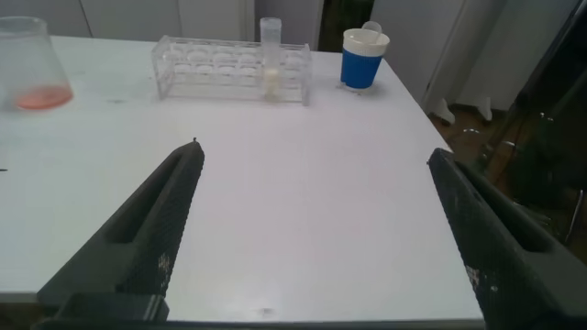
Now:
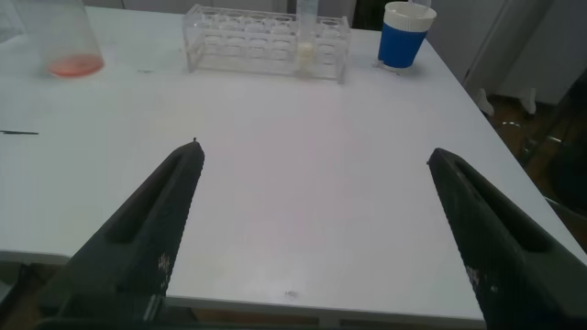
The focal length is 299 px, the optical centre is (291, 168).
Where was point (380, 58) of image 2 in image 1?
[342, 79]
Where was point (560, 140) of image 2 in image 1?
[514, 144]
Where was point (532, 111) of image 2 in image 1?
[489, 118]
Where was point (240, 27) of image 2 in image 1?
[208, 57]
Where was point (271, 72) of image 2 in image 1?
[241, 97]
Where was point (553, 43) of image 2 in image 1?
[500, 56]
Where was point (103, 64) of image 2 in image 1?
[72, 95]
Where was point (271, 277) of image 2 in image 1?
[246, 295]
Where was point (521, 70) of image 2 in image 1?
[475, 81]
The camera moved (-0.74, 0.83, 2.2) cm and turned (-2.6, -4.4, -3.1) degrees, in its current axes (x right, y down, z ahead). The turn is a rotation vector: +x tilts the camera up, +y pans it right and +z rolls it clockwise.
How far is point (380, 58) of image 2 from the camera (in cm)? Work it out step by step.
Match in image 1: (342, 79)
Lens distortion: small
With the camera's turn undone = (342, 79) rotated by (2.6, 4.4, 3.1) degrees = (372, 66)
Disparity in x = 372 − 380 = -8 px, too small to triangulate
Depth ≈ 50.3 cm
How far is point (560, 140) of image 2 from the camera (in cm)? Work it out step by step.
Match in image 1: (514, 144)
Lens distortion: small
With the camera's turn undone = (514, 144) rotated by (2.6, 4.4, 3.1) degrees = (554, 142)
Disparity in x = 554 − 560 = -6 px, too small to triangulate
Depth ≈ 139.5 cm
